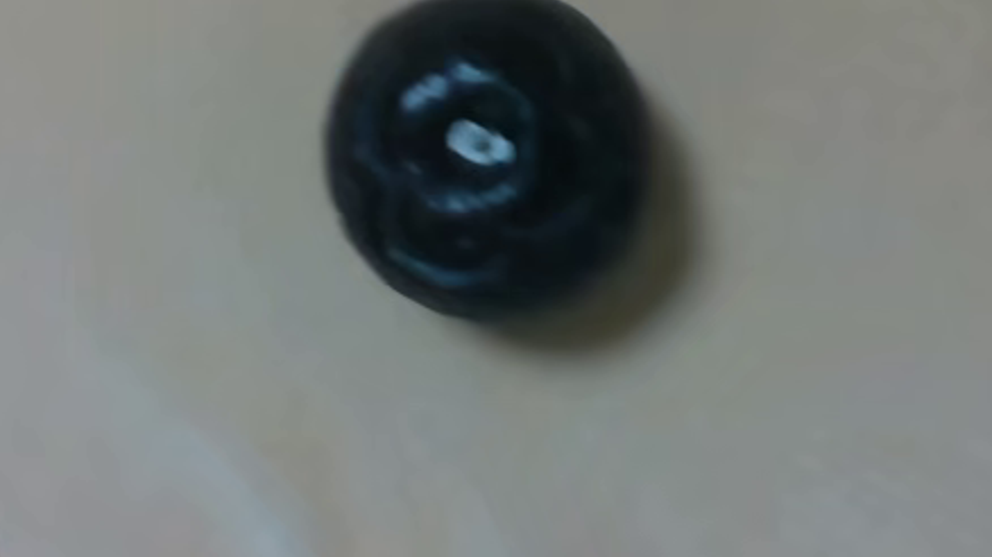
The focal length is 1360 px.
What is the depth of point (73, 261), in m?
0.28
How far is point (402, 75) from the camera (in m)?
0.23
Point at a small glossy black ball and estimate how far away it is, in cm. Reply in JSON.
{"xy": [488, 146], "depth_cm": 22.3}
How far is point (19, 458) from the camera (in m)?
0.28
